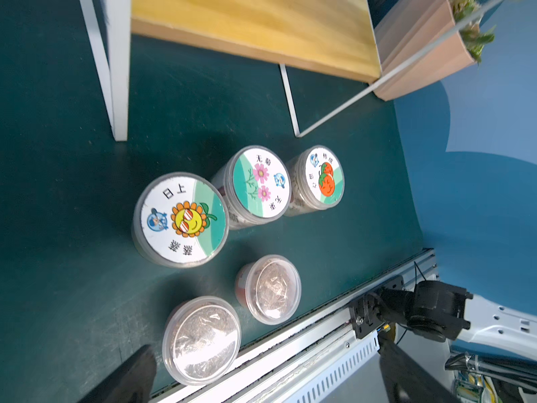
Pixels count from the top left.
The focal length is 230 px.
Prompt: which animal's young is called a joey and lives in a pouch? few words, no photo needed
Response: A kangaroo, or other marsupial

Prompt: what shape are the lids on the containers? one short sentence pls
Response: The lids are round.

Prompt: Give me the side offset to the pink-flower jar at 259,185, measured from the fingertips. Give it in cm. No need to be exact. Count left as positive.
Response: 1

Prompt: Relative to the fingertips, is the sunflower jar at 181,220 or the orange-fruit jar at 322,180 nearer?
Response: sunflower jar

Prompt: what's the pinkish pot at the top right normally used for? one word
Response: Planting

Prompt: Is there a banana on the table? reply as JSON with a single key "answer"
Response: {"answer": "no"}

